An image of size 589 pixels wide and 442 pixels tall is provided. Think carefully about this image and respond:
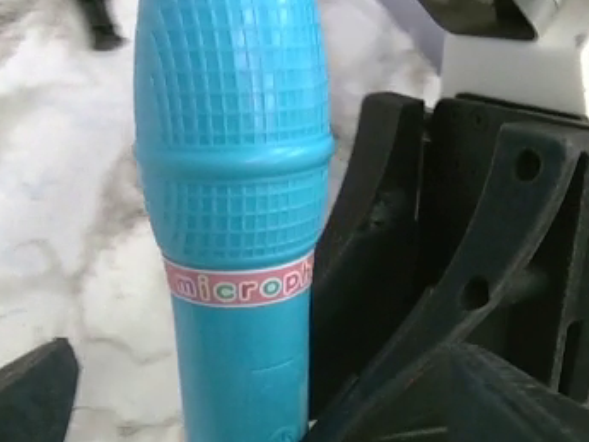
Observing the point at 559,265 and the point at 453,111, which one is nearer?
the point at 559,265

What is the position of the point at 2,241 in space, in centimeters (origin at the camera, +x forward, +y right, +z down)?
(37.6, -16.5, 1.2)

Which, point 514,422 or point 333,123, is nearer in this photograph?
point 514,422

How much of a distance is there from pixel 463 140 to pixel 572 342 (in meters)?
0.066

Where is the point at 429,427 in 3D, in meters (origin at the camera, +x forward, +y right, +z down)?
(0.176, 0.036, 0.055)

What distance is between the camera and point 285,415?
0.166 meters

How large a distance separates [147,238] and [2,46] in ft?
0.472

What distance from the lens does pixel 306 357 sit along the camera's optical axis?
169 millimetres

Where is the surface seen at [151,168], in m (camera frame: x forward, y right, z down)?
(0.146, -0.031, -0.011)

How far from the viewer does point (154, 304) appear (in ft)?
1.399

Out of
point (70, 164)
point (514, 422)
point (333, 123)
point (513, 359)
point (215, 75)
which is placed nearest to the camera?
point (514, 422)

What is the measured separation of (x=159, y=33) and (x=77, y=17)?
0.350 metres

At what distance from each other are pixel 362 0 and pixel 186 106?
57.2cm

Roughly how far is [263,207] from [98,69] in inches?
13.51

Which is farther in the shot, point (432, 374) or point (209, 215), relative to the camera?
point (432, 374)

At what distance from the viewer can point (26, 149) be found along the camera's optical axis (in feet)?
1.318

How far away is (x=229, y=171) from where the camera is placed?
139mm

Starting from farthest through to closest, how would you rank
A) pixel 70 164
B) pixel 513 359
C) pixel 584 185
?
pixel 70 164 → pixel 513 359 → pixel 584 185

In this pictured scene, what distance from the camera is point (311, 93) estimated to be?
144mm

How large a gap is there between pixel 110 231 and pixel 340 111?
0.849 feet

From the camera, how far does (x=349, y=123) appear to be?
1.975ft

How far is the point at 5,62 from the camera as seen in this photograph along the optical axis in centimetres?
41.0

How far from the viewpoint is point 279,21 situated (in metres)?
0.136
